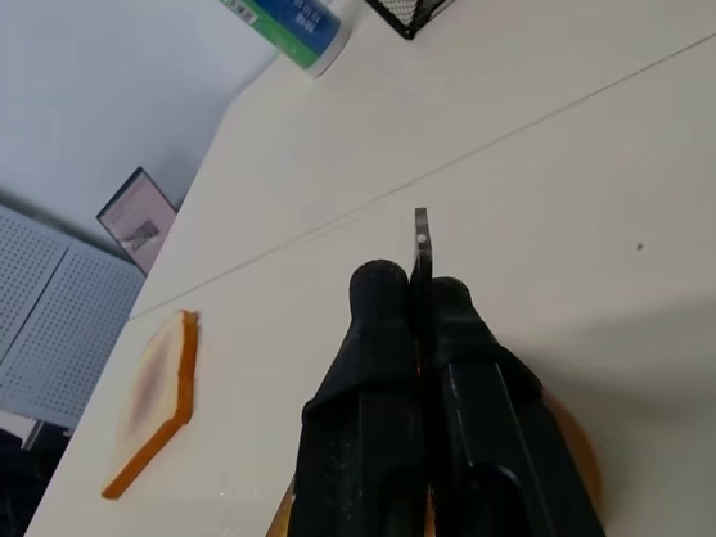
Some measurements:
Operator: Give me the depth of the point at (x=669, y=249).
Robot: The point at (x=669, y=249) sits about 141 mm away.
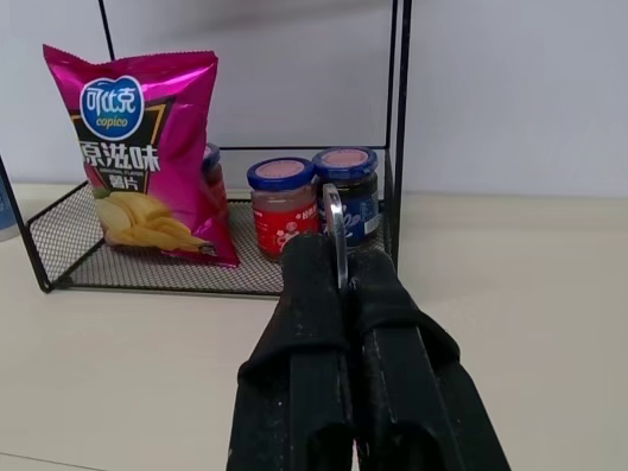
Operator: Give me the depth of the point at (x=222, y=254).
Robot: The point at (x=222, y=254) sits about 414 mm away.
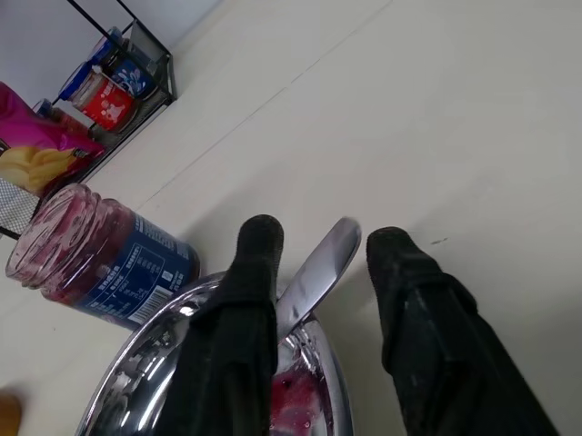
Operator: Give me the depth of the point at (x=383, y=150).
Robot: The point at (x=383, y=150) sits about 179 mm away.
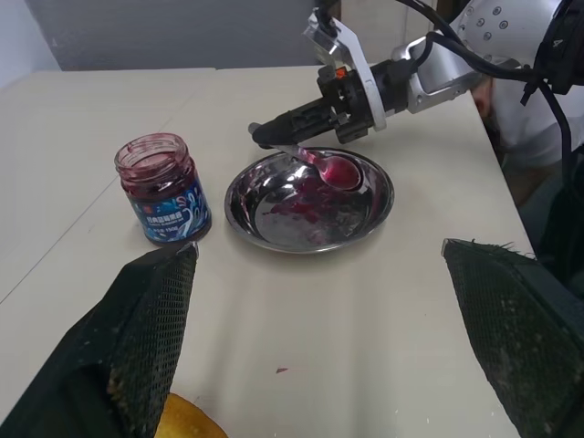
Operator: Give me the depth of the point at (x=550, y=51).
Robot: The point at (x=550, y=51) sits about 246 mm away.
